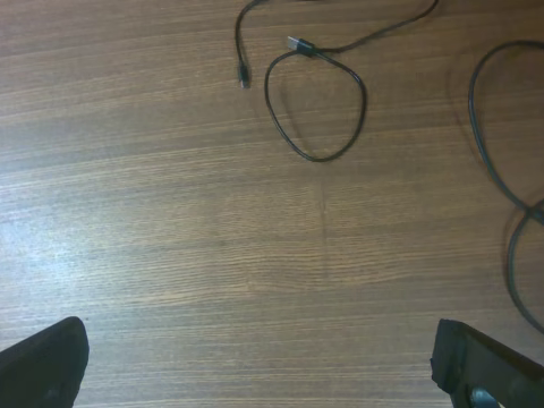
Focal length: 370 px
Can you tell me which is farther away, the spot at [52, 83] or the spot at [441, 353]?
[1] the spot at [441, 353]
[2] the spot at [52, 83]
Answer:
[2] the spot at [52, 83]
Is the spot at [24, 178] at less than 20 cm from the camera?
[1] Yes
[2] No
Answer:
[2] No
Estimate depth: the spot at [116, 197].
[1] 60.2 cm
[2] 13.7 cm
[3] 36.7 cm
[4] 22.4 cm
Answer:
[3] 36.7 cm
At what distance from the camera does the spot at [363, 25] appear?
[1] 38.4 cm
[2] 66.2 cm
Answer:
[1] 38.4 cm
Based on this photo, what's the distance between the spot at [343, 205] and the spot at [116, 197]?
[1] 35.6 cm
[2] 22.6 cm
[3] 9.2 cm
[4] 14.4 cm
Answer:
[2] 22.6 cm
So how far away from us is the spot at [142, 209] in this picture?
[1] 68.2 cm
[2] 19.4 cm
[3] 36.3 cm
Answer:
[3] 36.3 cm
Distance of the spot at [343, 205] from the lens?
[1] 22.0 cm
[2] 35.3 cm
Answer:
[2] 35.3 cm
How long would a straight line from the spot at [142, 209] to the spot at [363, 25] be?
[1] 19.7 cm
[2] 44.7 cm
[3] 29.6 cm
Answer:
[3] 29.6 cm
